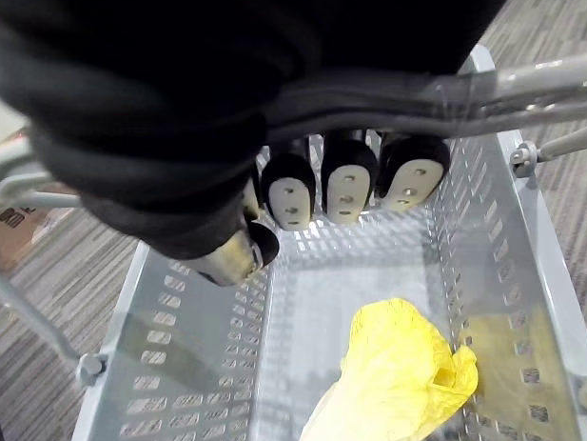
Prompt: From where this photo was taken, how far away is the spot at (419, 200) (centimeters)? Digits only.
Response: 10.0

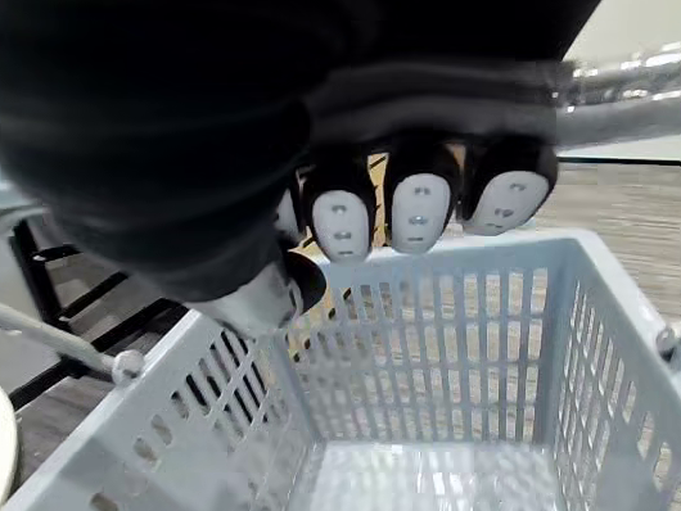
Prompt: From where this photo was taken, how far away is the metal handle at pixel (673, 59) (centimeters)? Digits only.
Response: 7.3

